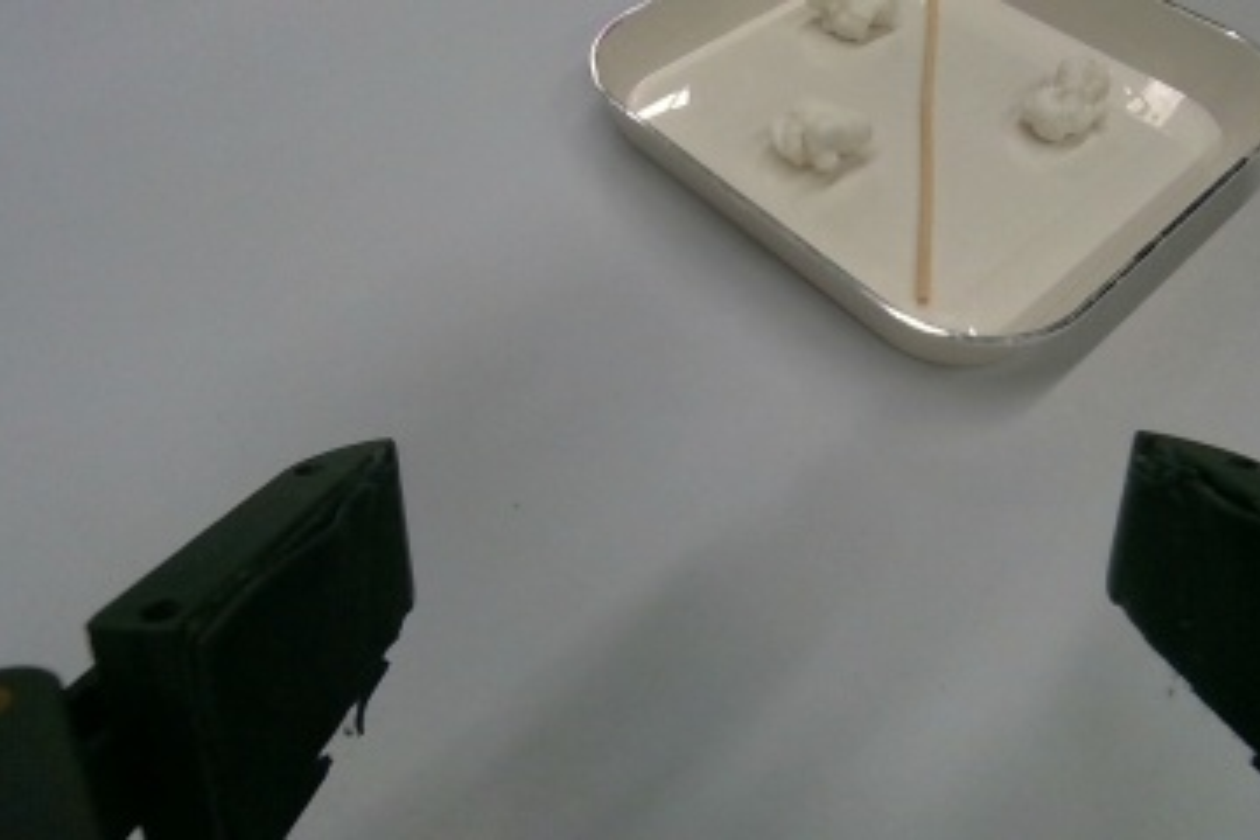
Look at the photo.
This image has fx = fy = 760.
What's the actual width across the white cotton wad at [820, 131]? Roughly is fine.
24 millimetres
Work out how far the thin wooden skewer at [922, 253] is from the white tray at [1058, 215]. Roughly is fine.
41 millimetres
